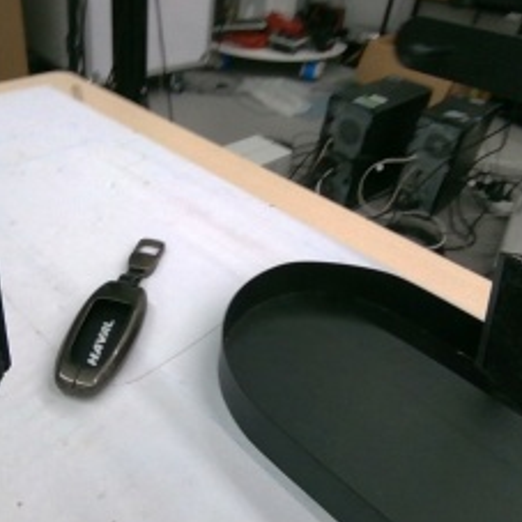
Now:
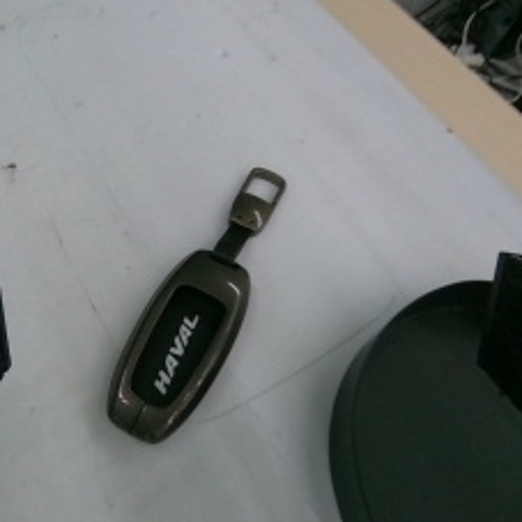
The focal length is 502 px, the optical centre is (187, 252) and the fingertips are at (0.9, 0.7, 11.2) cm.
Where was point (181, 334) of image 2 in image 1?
[102, 331]
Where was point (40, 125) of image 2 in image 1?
out of view
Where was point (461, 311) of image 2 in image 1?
[295, 296]
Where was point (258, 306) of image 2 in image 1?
[154, 313]
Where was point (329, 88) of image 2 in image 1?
[188, 194]
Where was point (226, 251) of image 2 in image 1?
[127, 280]
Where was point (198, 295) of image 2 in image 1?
[111, 304]
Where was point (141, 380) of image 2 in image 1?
[76, 357]
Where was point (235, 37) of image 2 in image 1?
[119, 176]
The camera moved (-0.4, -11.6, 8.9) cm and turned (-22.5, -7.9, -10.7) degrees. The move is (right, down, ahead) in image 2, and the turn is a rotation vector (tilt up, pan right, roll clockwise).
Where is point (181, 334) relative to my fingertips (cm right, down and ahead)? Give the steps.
Same point in image 1: (102, 331)
Lens distortion: small
Corrected for the turn = (102, 331) rotated by (22.5, 7.9, 10.7) degrees = (177, 121)
Parallax in y = 121 - 334 = -213 px
Pixels from centre = 121 - 252 = -131 px
Depth = (focal length * move down - pixels from centre * move ahead) / parallax = (502 * (-11.6) - (-131) * 8.9) / (-213) = (-5823.2 - (-1165.9)) / (-213) = -4657.3 / (-213) = 21.9 cm
Right of the camera = (x - centre x) * depth / focal length = (181 - 187) * 21.9 / 502 = -0.3 cm
Down from the camera = (y - centre y) * depth / focal length = (334 - 252) * 21.9 / 502 = 3.6 cm
From the fingertips = (right, down, depth) - fingertips = (-0.3, 3.6, 21.9) - (0.9, 0.7, 11.2) = (-1.2, 2.9, 10.7) cm
Between the fingers? no
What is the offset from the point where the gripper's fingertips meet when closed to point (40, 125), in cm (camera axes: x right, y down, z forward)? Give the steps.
Same point in image 1: out of view, so can't triangulate
Depth ≈ 28.3 cm
Right of the camera = (x - centre x) * depth / focal length = (40 - 187) * 28.3 / 502 = -8.3 cm
Down from the camera = (y - centre y) * depth / focal length = (125 - 252) * 28.3 / 502 = -7.2 cm
From the fingertips = (right, down, depth) - fingertips = (-8.3, -7.2, 28.3) - (0.9, 0.7, 11.2) = (-9.2, -7.9, 17.1) cm
Between the fingers? no
